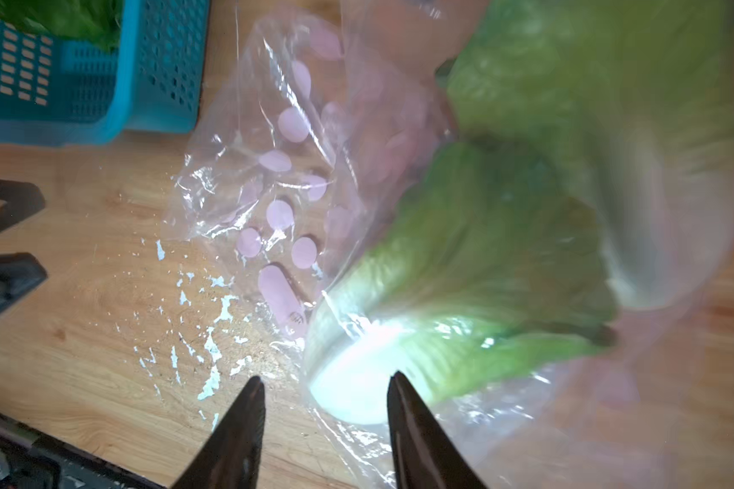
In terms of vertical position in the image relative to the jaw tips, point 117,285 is further up.
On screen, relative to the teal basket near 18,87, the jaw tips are lower.
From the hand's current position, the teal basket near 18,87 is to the left.
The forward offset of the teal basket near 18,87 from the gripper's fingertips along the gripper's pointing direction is 0.275 m.
